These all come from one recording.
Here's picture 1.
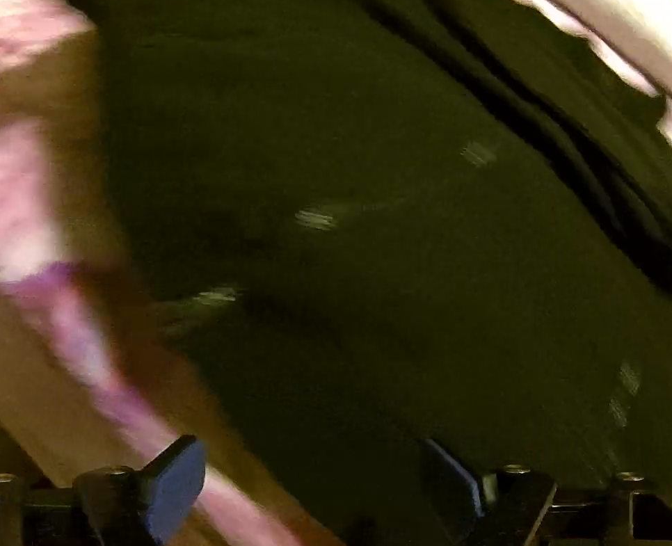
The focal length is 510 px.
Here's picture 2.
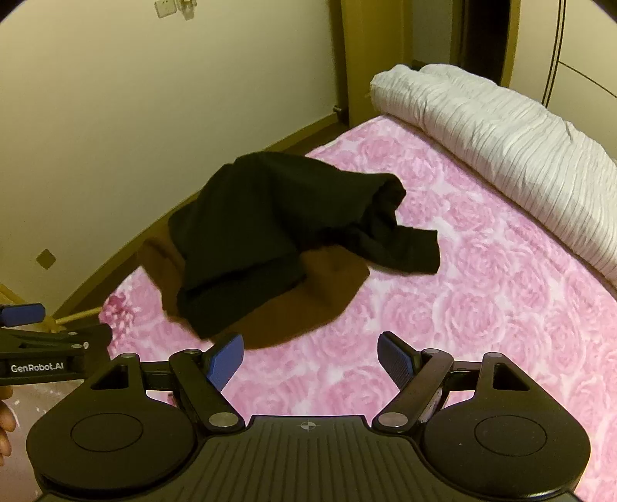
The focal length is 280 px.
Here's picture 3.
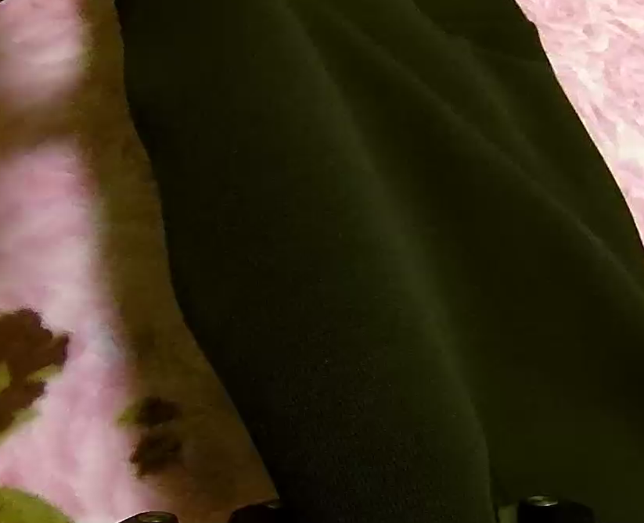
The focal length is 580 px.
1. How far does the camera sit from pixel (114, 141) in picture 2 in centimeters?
104.9 cm
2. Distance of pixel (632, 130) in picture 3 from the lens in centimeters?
36.2 cm
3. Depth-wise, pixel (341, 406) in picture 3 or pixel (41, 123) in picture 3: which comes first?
pixel (341, 406) in picture 3
